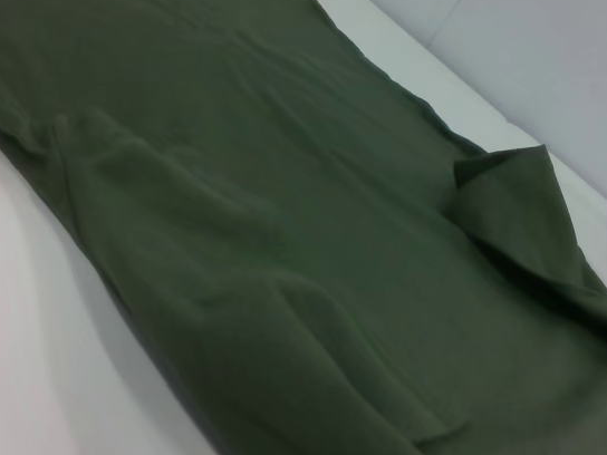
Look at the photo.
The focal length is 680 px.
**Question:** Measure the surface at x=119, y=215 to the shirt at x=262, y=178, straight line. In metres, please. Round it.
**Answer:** 0.13 metres

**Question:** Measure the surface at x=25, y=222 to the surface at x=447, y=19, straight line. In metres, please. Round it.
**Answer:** 0.95 metres

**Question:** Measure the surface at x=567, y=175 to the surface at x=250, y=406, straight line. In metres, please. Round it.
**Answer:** 0.78 metres

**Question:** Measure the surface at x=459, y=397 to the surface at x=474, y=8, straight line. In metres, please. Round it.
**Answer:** 0.87 metres

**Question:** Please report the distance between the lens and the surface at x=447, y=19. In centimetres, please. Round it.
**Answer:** 108 centimetres

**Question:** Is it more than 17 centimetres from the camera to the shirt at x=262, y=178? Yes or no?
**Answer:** Yes

